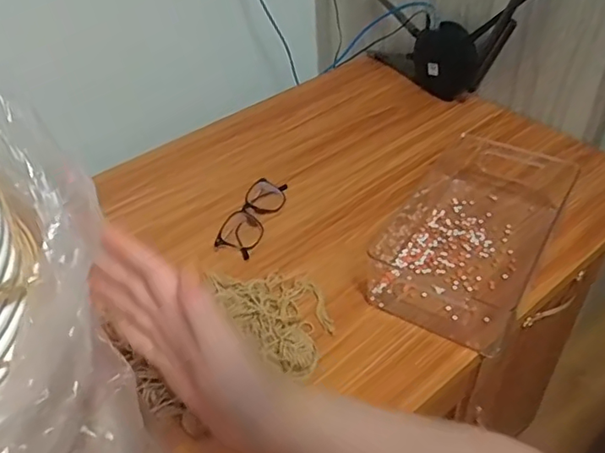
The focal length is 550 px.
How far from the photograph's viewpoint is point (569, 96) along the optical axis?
0.830 metres

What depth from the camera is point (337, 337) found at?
22.24 inches

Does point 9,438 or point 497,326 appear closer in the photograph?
point 9,438

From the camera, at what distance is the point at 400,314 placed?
1.897ft

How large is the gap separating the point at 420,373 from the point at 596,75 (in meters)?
0.498

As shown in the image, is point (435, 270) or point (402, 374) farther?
point (435, 270)

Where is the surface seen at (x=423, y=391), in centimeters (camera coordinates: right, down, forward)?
(11.9, 16.2, 54.2)

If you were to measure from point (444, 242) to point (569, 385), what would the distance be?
89.1 centimetres

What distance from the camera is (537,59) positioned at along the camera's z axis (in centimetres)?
83.3

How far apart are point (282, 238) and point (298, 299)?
112mm

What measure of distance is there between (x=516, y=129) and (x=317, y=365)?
1.451ft

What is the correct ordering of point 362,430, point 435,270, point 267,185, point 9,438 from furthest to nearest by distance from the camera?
point 267,185, point 435,270, point 362,430, point 9,438

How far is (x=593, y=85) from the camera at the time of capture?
77.5 centimetres

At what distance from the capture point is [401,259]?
2.101 feet

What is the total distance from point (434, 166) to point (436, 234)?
13.5cm

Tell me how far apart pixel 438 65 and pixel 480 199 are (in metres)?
0.285

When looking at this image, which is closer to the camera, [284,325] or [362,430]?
[362,430]

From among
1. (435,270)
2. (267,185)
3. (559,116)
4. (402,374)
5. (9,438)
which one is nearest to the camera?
(9,438)

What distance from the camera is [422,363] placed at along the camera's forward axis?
1.806 feet

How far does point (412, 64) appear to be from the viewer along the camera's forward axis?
3.073 feet

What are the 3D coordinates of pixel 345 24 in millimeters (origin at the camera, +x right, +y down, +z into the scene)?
(84, -399, 1090)

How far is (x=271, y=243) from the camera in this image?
68.5cm

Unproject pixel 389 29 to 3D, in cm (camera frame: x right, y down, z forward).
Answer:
(14.9, -33.7, 94.5)
